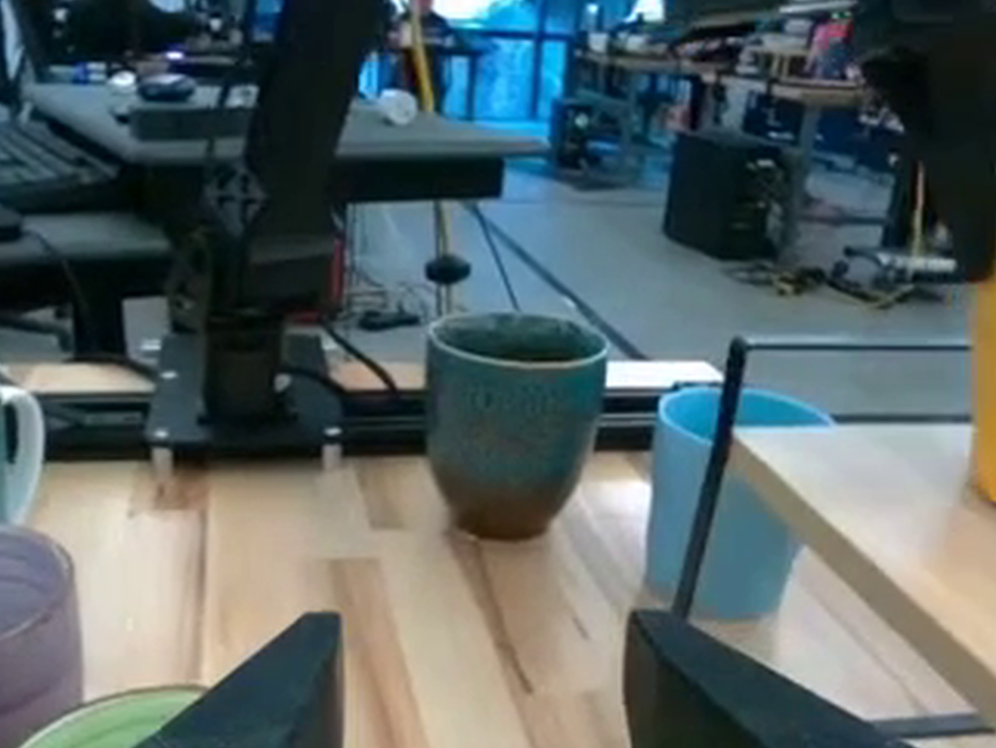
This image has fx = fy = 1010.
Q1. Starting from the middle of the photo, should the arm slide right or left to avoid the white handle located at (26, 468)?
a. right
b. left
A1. a.

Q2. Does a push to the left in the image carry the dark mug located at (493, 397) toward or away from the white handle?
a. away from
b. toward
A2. b.

